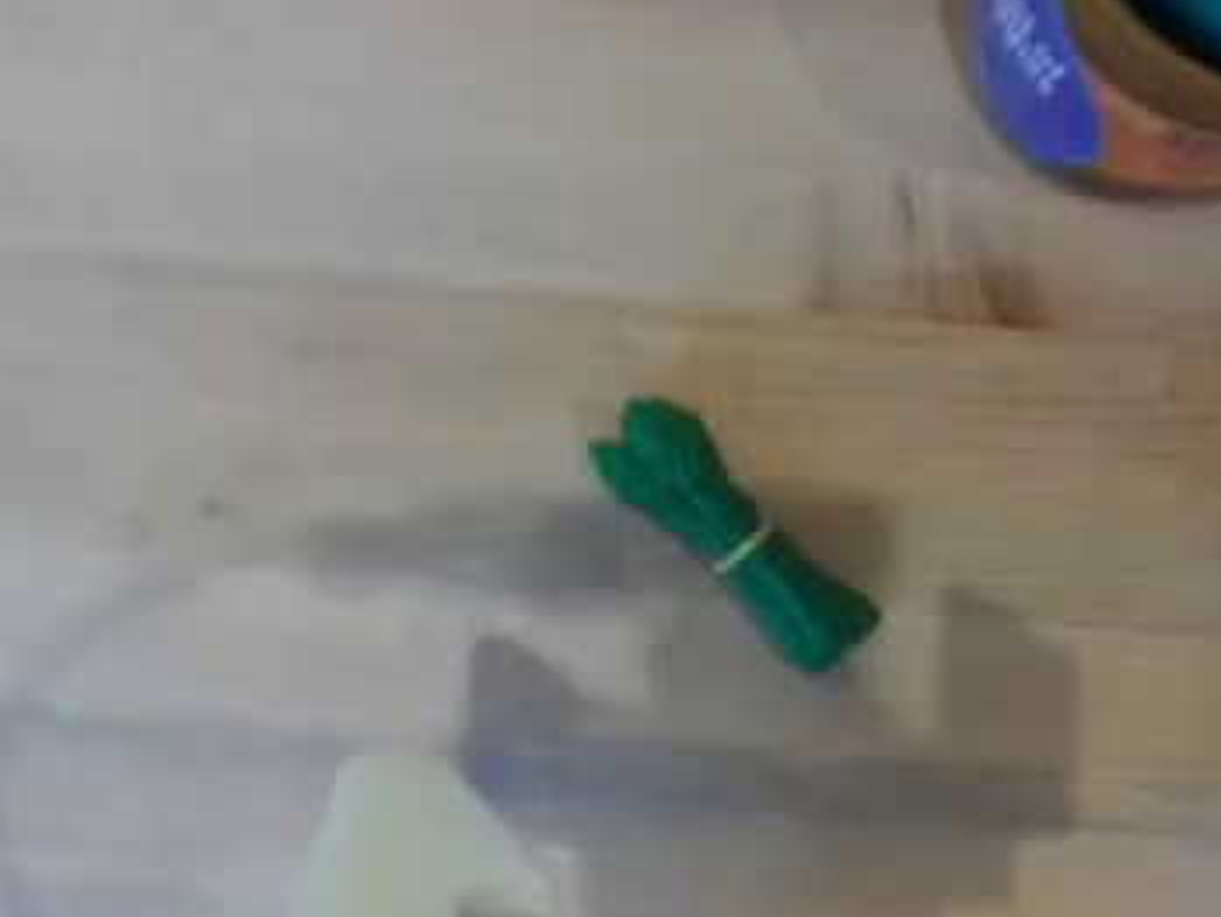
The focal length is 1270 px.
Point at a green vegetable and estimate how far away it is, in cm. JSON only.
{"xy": [736, 530], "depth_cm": 37.0}
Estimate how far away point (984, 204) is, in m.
0.40
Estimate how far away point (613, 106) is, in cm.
39.2
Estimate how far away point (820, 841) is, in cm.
39.5
